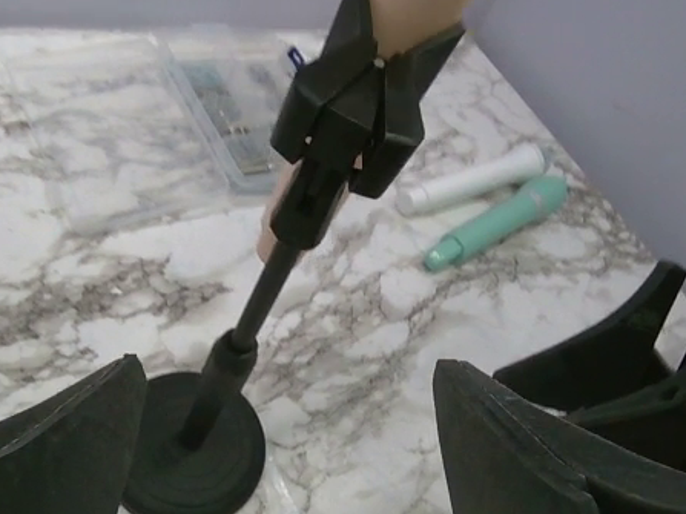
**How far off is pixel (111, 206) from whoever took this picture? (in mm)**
498

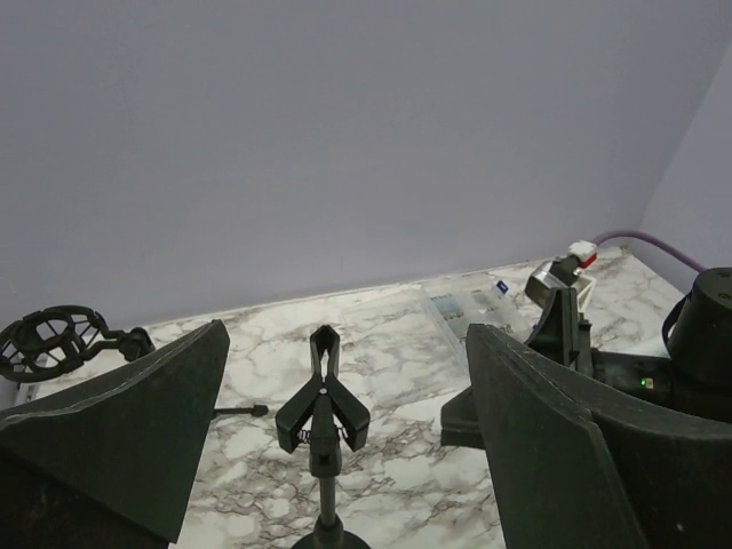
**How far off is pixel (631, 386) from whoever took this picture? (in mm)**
306

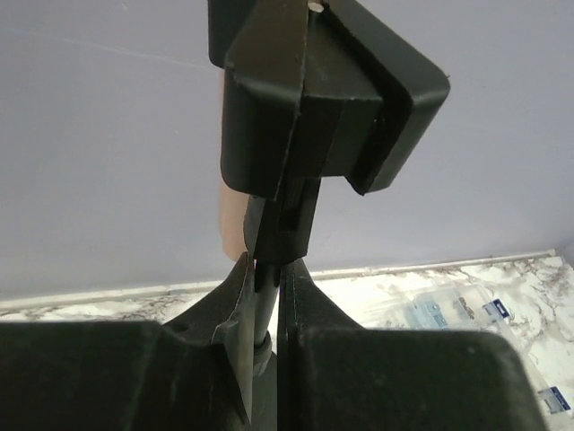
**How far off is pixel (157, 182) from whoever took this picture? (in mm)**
244

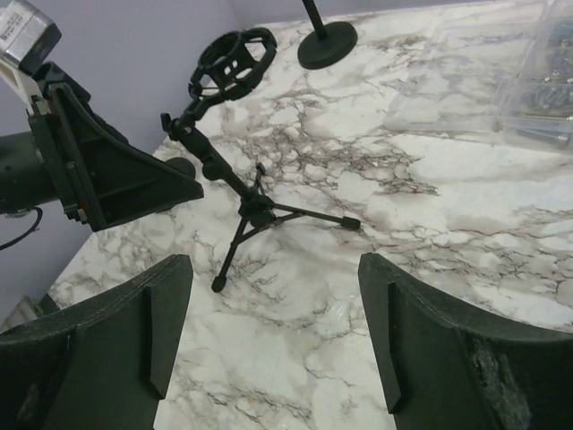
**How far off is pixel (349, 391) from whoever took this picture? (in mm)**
322

